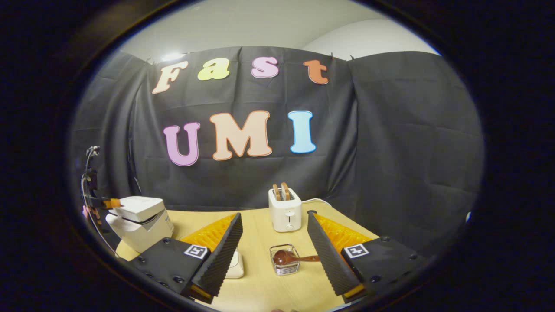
Prompt: Which is further off, the spot at (280, 203) or the black cloth wall at (381, 143)? Answer null if you can't see it.
Response: the black cloth wall at (381, 143)

Prompt: is the spot at (259, 119) further away than 2000 mm from cam
(yes/no)
Response: no

